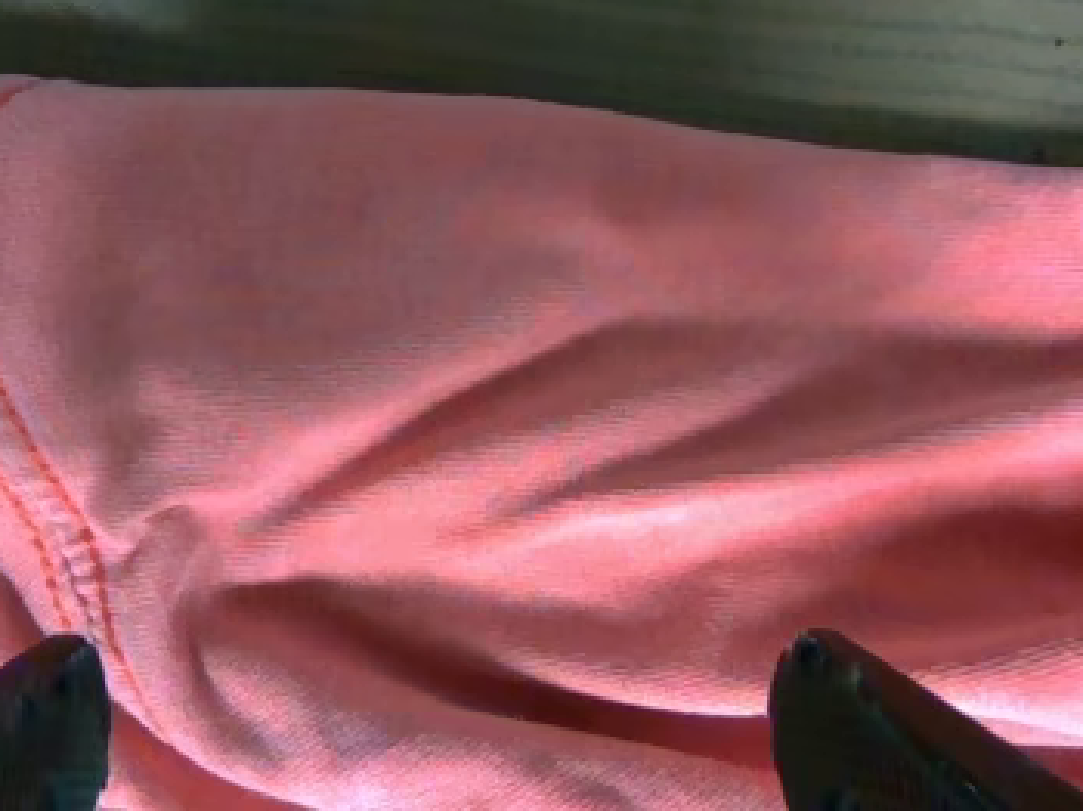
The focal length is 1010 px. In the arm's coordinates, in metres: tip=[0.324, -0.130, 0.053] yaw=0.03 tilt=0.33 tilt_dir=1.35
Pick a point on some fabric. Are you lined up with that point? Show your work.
Fabric: at (431, 407)
Spot straight below the gripper: (407, 523)
Gap right in the image ≈ 0.004 m
Gap up in the image ≈ 0.017 m
Image right, in the arm's axes = (cos(yaw), sin(yaw)) = (cos(0.03), sin(0.03)) = (1.000, 0.030)
Image up, in the arm's axes = (-sin(yaw), cos(yaw)) = (-0.030, 1.000)
Move = gap right × image right + gap up × image up = 0.004 × (1.000, 0.030) + 0.017 × (-0.030, 1.000) = (0.003, 0.017) m
Goal = tip + move = (0.324, -0.130) + (0.003, 0.017) = (0.327, -0.113) m
Length of the move = √(0.003² + 0.017²) = 0.017 m
Lined up (within 0.02 m)? 0.017 < 0.02, so yes
